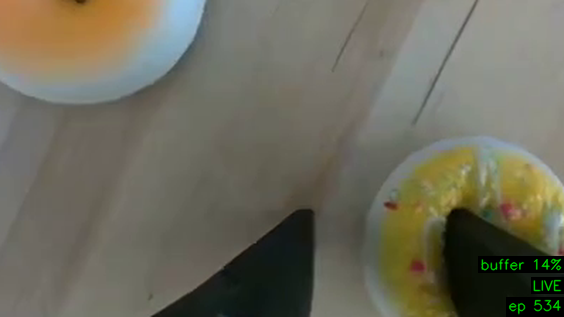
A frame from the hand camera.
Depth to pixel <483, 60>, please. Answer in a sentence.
Pixel <483, 60> sits 4.0 inches from the camera.
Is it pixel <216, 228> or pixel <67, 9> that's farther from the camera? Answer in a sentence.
Comparing how far pixel <216, 228> and pixel <67, 9> are from the camera, the farther is pixel <216, 228>.
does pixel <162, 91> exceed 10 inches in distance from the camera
No
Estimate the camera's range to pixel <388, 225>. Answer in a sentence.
Pixel <388, 225> sits 3.6 inches from the camera.
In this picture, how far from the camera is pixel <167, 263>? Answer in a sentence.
From where the picture was taken, pixel <167, 263> is about 4.2 inches away.
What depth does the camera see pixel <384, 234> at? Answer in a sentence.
The distance between the lens and pixel <384, 234> is 3.6 inches.
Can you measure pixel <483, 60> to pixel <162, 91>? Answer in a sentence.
In the real scene, pixel <483, 60> and pixel <162, 91> are separated by 2.9 inches, point to point.
